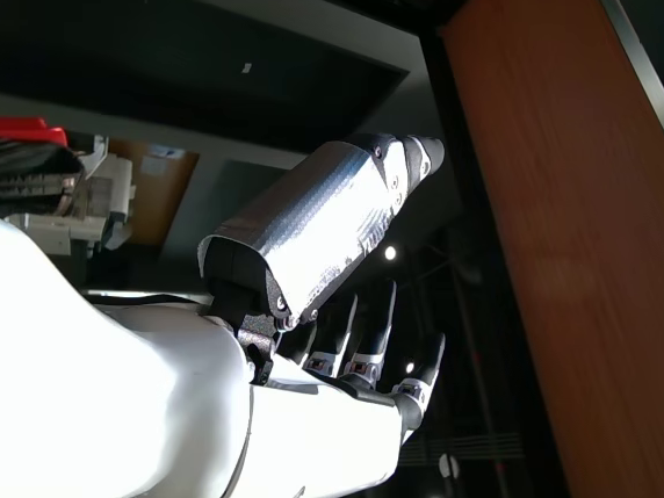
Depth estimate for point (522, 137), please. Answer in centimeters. 66.9 cm.
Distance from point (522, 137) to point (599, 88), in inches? 5.0 in.
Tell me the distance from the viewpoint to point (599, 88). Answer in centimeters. 55.7 cm.
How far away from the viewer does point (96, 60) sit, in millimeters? 2423 mm.
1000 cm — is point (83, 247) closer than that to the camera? Yes.
